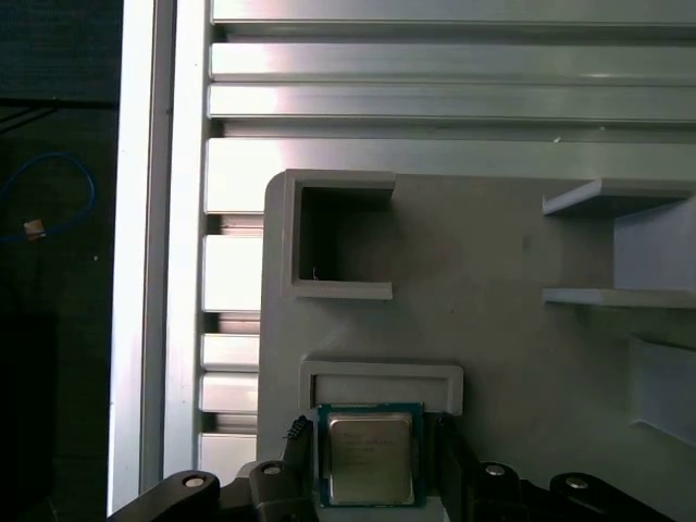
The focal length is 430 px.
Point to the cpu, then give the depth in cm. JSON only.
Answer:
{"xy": [370, 463], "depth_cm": 14.8}

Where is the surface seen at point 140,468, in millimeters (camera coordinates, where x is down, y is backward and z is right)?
(81, -170, -83)

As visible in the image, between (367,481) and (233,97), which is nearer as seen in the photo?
(367,481)

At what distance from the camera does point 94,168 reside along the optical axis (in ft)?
3.433

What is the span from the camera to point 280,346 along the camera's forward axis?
16.4 cm

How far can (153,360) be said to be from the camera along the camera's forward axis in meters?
0.173

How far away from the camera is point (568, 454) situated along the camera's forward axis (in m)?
0.161

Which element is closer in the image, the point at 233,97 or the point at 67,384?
the point at 233,97

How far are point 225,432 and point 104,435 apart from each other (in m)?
1.054

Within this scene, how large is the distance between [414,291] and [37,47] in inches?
51.88

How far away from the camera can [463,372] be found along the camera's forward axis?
0.163 metres

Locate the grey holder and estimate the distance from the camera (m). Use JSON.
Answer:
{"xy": [489, 337], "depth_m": 0.163}

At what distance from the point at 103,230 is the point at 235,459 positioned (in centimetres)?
103.9

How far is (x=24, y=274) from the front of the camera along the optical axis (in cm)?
103.5

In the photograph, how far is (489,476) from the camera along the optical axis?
10.9 centimetres

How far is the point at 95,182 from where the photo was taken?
1044 millimetres

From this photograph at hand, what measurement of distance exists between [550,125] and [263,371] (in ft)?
0.495

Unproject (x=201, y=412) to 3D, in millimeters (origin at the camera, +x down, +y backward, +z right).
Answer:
(59, -173, -59)
